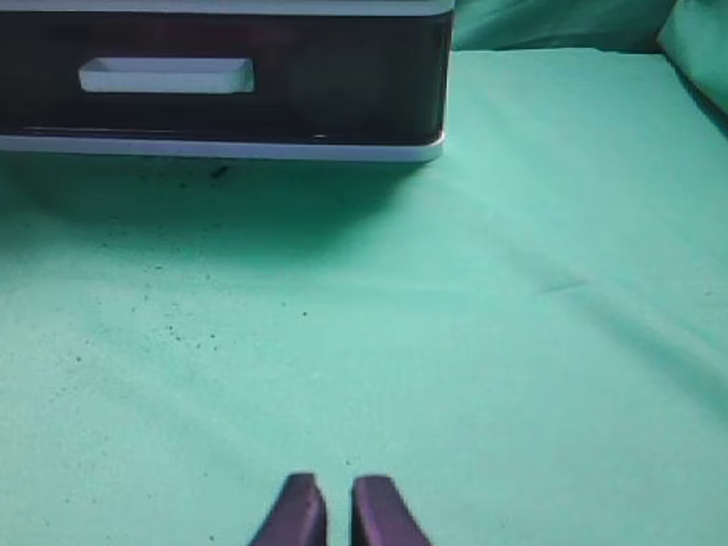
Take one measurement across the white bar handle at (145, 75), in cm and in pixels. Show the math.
Actual span ≈ 9.8 cm
Endpoints: (78, 75), (253, 75)
Span in the image = 253 − 78 = 175 px
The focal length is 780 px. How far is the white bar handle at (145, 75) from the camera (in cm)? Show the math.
Distance from the camera = focal length × actual span / span in the image = 780 × 9.8 / 175 = 43.7 cm
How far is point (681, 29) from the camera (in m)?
0.635
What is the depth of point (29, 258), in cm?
40.0
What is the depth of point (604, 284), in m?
0.366
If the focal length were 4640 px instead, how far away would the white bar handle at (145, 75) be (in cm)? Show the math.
Distance from the camera = focal length × actual span / span in the image = 4640 × 9.8 / 175 = 259.8 cm
